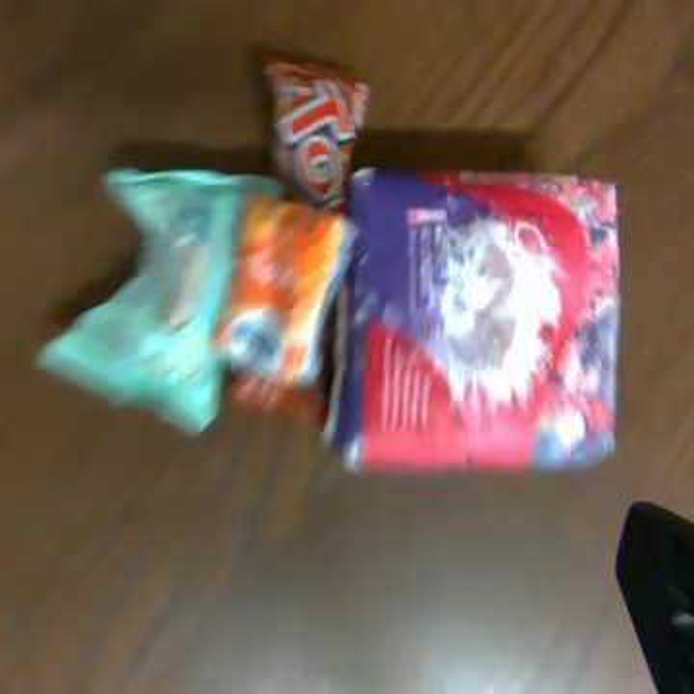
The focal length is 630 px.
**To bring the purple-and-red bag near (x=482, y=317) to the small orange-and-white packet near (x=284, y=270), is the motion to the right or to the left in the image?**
left

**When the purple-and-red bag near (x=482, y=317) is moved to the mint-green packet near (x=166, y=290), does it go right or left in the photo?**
left

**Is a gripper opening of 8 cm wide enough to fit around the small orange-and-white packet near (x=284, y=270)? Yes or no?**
yes

